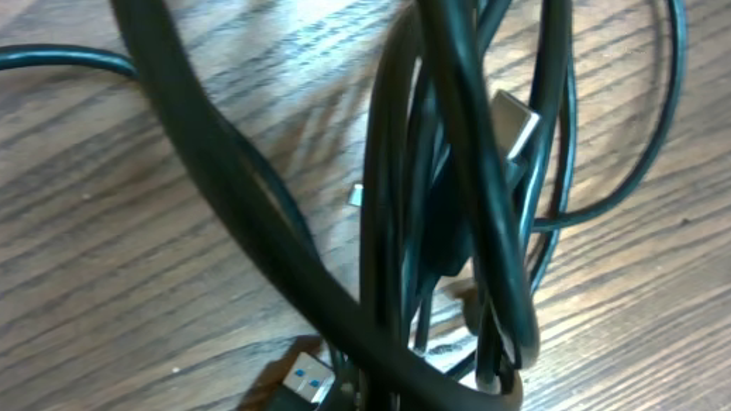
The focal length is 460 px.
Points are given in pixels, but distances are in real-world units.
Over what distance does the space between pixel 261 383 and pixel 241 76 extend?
0.320 ft

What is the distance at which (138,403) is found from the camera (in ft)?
0.469

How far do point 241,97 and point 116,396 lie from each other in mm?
99

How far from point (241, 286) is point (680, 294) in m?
0.179

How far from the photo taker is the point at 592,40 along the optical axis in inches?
6.30

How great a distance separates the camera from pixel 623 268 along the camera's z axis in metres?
0.177

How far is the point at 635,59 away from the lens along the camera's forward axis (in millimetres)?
165

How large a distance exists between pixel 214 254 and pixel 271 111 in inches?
1.84

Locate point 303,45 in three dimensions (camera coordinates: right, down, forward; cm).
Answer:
(-1.8, -4.8, 13.9)

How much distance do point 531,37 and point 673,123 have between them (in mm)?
71

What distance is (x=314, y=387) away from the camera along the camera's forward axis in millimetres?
147

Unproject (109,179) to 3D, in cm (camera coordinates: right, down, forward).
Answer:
(-7.3, -0.7, 13.3)

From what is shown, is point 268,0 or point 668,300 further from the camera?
point 668,300

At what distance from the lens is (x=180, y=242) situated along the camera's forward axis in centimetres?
14.0

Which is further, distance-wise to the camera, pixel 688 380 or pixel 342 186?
pixel 688 380

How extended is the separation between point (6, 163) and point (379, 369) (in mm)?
119

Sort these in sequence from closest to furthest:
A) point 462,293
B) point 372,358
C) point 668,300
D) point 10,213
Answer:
point 372,358, point 10,213, point 462,293, point 668,300

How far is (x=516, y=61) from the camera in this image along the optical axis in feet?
0.508

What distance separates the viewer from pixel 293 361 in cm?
15.2

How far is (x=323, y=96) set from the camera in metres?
0.143

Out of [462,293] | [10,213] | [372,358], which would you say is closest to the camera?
[372,358]

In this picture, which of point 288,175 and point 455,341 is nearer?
point 288,175

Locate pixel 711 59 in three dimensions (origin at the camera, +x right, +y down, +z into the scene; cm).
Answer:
(13.6, -5.7, 17.3)
